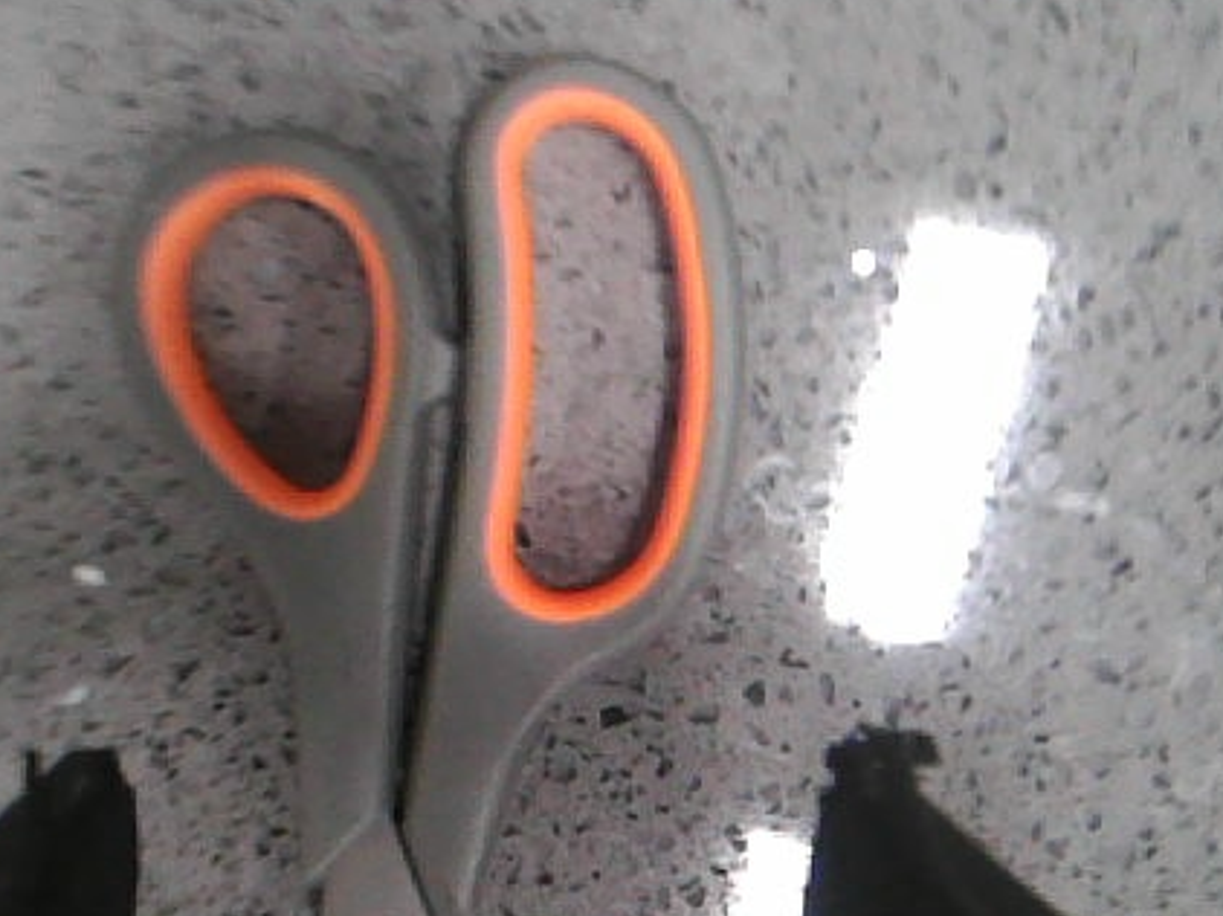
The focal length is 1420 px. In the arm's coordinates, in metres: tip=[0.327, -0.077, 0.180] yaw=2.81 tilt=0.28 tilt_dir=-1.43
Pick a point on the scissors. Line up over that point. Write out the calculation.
Scissors: at (337, 549)
Spot straight below the gripper: (525, 678)
Gap right in the image ≈ -0.024 m
Gap up in the image ≈ 0.014 m
Image right, in the arm's axes = (cos(yaw), sin(yaw)) = (cos(2.81), sin(2.81)) = (-0.946, 0.326)
Image up, in the arm's axes = (-sin(yaw), cos(yaw)) = (-0.326, -0.946)
Move = gap right · image right + gap up · image up = -0.024 · (-0.946, 0.326) + 0.014 · (-0.326, -0.946) = (0.018, -0.021) m
Target = tip + move = (0.327, -0.077) + (0.018, -0.021) = (0.345, -0.098) m
Distance to move = √(0.018² + (-0.021)²) = 0.028 m
Lined up before moving (within 0.02 m)? 0.028 ≥ 0.02, so no
